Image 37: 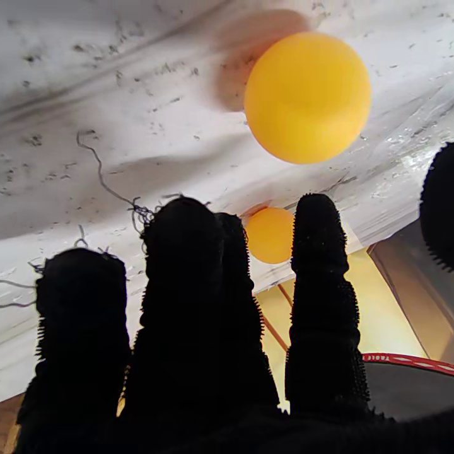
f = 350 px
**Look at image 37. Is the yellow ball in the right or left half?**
Right.

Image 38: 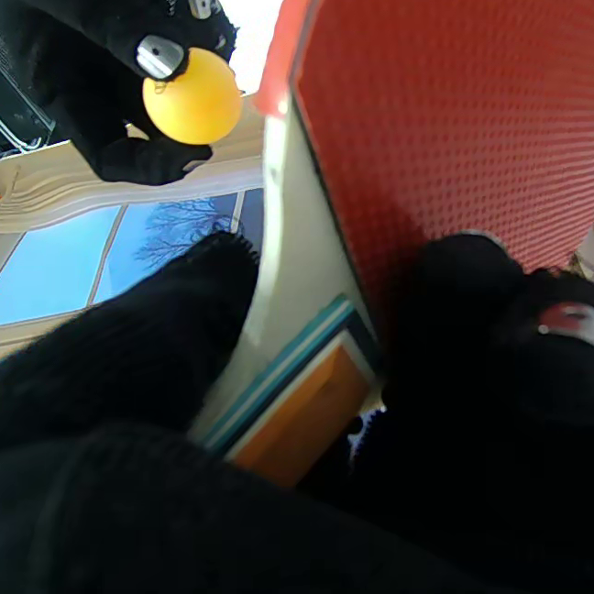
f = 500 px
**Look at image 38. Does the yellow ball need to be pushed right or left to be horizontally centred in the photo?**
Right.

